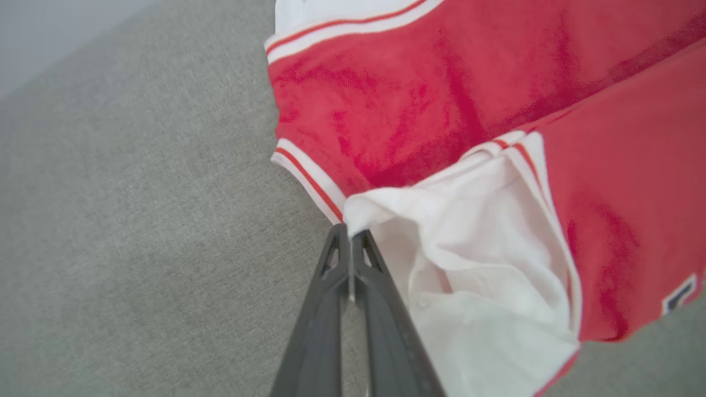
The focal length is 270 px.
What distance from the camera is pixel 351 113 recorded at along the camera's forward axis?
0.510ft

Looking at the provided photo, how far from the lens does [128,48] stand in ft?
0.64

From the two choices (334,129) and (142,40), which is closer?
(334,129)

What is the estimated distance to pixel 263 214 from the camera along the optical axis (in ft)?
0.52

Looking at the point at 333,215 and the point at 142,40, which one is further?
the point at 142,40

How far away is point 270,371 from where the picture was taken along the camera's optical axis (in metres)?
0.14

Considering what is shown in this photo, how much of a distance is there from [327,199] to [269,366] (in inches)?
3.80

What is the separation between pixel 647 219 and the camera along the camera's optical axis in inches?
5.25

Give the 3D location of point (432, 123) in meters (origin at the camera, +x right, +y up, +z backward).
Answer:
(0.045, 0.049, -0.155)

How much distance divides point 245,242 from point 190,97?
107 millimetres

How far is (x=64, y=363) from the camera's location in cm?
15.4

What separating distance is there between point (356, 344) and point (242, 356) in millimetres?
63

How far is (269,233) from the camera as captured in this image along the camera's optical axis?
0.509 ft

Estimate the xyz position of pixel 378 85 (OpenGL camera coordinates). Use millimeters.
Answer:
(14, 73, -158)

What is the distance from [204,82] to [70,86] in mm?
118

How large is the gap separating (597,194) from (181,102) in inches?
9.95

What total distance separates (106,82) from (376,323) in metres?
0.25

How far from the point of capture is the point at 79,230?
0.17 meters

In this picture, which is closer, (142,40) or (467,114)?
(467,114)

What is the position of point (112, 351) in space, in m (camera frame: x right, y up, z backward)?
(-0.143, -0.084, -0.152)

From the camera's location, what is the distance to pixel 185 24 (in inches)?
7.63
